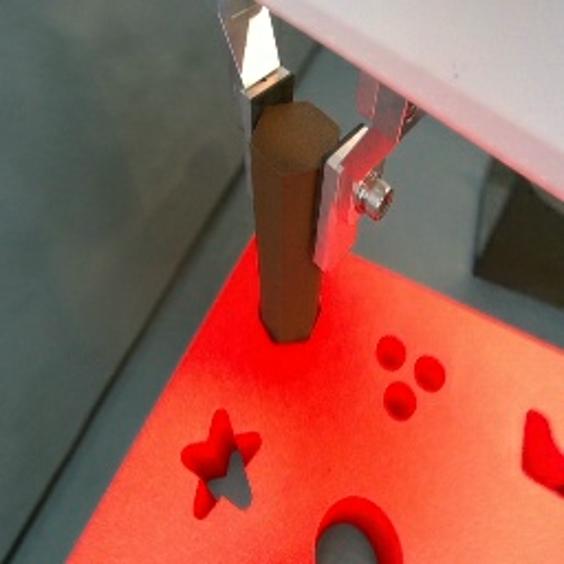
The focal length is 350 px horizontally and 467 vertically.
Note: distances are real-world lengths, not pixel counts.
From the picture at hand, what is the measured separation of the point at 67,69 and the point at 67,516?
0.216 metres

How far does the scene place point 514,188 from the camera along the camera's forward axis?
210mm

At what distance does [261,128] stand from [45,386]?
0.592 feet

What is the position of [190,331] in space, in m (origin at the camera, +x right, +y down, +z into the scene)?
(-0.062, 0.026, 0.252)

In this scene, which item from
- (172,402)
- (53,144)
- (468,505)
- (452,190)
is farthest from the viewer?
(452,190)

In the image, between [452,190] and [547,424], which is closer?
[547,424]

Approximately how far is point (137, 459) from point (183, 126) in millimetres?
204

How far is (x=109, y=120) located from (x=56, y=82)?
0.035m

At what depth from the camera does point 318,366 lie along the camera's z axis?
0.177m

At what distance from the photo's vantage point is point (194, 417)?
6.60 inches

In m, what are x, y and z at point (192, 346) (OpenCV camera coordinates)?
(-0.045, 0.025, 0.186)

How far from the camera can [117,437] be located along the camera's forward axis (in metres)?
0.219

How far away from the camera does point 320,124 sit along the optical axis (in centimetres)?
12.6

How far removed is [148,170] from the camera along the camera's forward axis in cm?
26.4

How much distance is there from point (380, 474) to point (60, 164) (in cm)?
23.6

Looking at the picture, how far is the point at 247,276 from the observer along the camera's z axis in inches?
8.08

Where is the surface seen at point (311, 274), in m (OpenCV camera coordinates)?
(0.016, -0.003, 0.151)

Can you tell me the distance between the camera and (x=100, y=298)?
0.233 m

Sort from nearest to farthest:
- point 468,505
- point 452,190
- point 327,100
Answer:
point 468,505 → point 452,190 → point 327,100

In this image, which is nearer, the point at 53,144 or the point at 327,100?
the point at 53,144

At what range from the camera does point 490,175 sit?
0.959 ft

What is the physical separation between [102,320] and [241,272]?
0.337 feet

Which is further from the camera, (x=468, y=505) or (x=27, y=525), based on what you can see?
(x=27, y=525)
